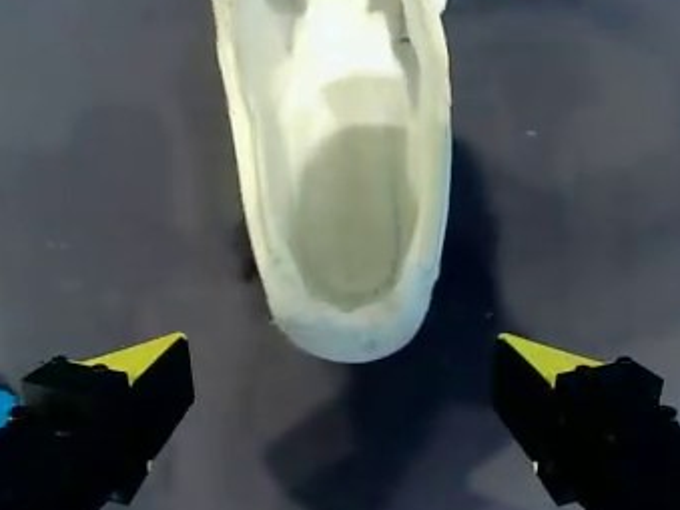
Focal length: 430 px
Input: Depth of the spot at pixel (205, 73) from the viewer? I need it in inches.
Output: 8.7 in.
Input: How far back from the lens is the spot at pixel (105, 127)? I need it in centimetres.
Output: 22.8 cm.
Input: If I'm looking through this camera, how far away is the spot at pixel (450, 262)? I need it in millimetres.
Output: 229 mm.
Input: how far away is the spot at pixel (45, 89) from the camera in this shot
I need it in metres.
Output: 0.226 m.
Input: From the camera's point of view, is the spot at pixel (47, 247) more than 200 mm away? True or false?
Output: True.
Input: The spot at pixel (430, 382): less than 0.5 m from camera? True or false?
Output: True.
